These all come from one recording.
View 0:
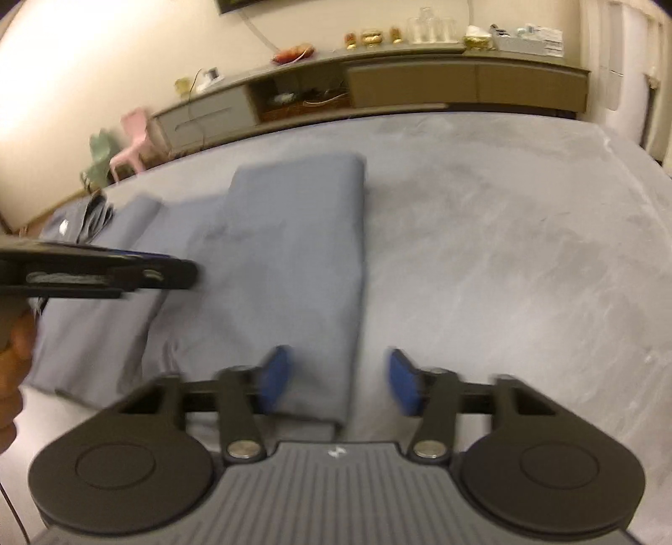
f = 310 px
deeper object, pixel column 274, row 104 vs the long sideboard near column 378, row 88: Pixel column 274, row 104
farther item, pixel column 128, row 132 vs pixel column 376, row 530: Pixel column 128, row 132
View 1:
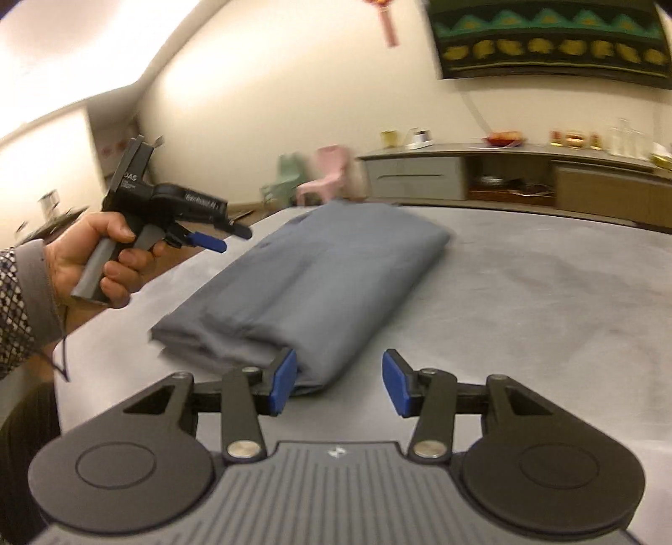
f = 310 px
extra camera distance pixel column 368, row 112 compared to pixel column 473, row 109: 42 cm
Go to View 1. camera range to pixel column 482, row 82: 142 cm
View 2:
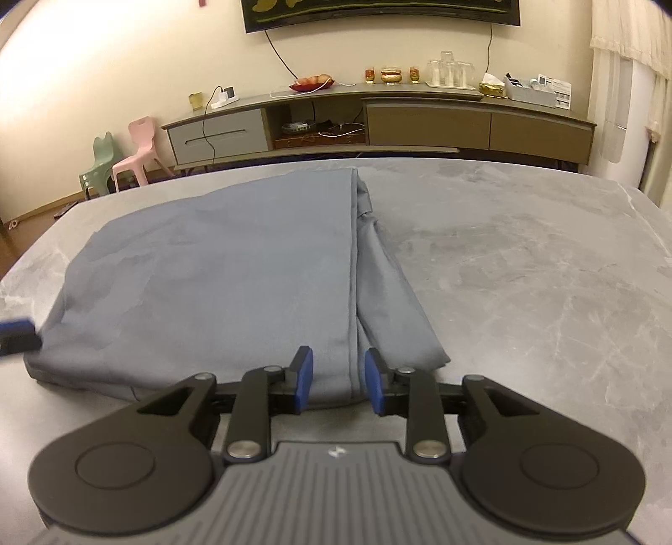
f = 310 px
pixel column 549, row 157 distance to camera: 125 cm
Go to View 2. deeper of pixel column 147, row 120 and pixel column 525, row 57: Pixel column 147, row 120
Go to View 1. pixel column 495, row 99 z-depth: 144 cm
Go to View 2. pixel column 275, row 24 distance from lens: 126 cm
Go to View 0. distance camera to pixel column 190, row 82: 157 cm
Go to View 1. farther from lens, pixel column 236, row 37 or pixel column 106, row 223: Pixel column 236, row 37
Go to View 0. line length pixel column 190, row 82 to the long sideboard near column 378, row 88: 124 cm
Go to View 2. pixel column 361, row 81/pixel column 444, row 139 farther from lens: Pixel column 361, row 81
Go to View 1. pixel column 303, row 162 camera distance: 255 cm
